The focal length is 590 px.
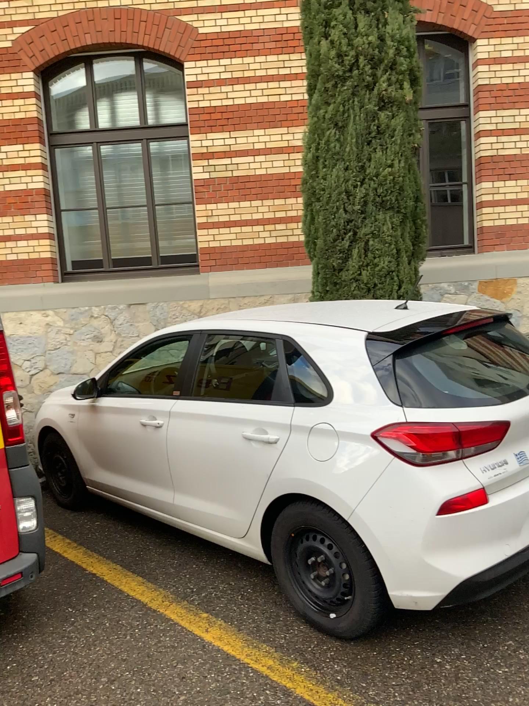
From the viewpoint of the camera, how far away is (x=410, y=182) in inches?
193

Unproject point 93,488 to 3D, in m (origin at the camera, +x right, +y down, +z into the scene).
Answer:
(-1.23, 1.03, 4.25)

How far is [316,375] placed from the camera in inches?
109

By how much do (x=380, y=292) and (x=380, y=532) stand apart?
2864mm

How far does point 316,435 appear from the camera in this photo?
2.64 meters

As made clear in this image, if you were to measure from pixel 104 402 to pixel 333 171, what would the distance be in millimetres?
2639

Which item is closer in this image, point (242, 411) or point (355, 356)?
point (355, 356)

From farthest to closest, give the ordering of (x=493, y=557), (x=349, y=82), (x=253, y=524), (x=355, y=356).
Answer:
(x=349, y=82) > (x=253, y=524) > (x=355, y=356) > (x=493, y=557)

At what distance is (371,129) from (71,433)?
11.1 feet

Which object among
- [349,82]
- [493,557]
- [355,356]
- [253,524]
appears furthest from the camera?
[349,82]

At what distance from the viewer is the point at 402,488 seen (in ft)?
7.70

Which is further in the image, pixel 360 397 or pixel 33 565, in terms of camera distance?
pixel 33 565

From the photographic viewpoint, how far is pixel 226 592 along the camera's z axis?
3.09m

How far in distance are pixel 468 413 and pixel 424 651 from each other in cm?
104

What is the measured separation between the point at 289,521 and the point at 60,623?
50.6 inches

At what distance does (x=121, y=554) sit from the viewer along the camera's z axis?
3.63m

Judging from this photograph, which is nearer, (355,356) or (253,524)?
(355,356)

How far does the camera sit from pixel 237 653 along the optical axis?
8.46 ft

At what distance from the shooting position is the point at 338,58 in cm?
475

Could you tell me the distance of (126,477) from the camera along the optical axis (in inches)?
153

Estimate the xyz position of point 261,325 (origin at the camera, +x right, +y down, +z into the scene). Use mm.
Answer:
(-8, -104, 3096)

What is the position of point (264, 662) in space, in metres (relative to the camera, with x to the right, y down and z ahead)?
(0.01, 1.35, 2.51)

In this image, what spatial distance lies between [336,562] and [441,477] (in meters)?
0.64
